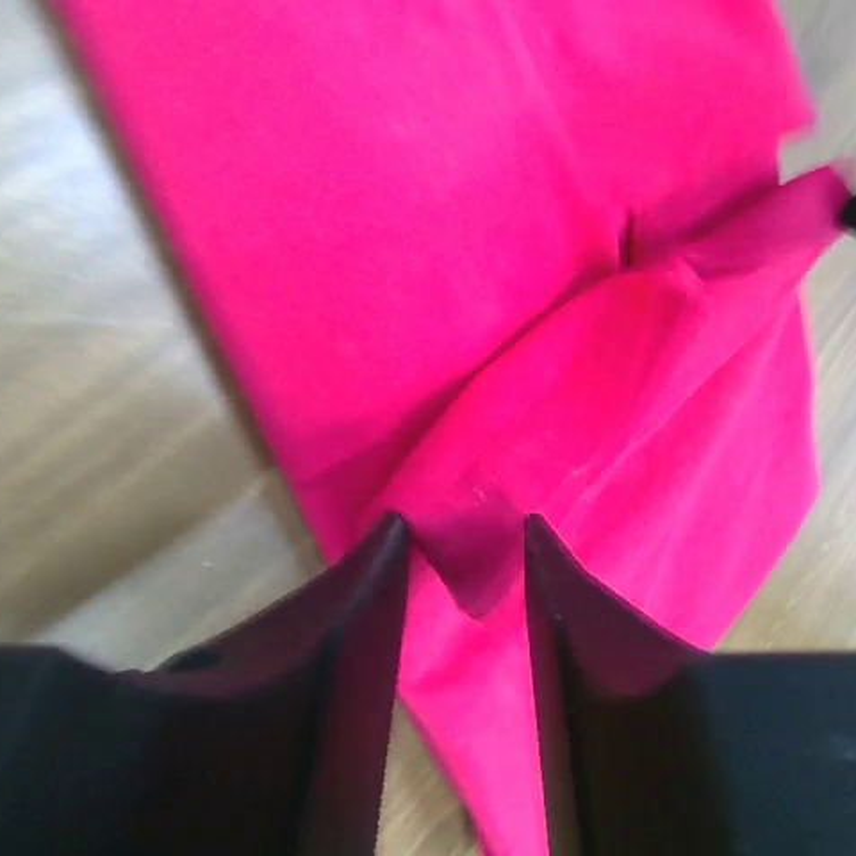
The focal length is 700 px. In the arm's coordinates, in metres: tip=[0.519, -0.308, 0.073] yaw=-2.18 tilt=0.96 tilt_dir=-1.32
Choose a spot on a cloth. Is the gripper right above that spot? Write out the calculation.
Cloth: at (460, 528)
Spot straight below the gripper: (419, 509)
Gap right in the picture ≈ 0.008 m
Gap up in the picture ≈ -0.006 m
Picture right, in the arm's axes = (cos(yaw), sin(yaw)) = (cos(-2.18), sin(-2.18)) = (-0.572, -0.820)
Picture up, in the arm's axes = (-sin(yaw), cos(yaw)) = (0.820, -0.572)
Move = gap right × picture right + gap up × picture up = 0.008 × (-0.572, -0.820) + (-0.006) × (0.820, -0.572) = (-0.009, -0.003) m
Target = tip + move = (0.519, -0.308) + (-0.009, -0.003) = (0.510, -0.311) m
Distance to move = √((-0.009)² + (-0.003)²) = 0.009 m
Lined up (within 0.02 m)? 0.009 < 0.02, so yes
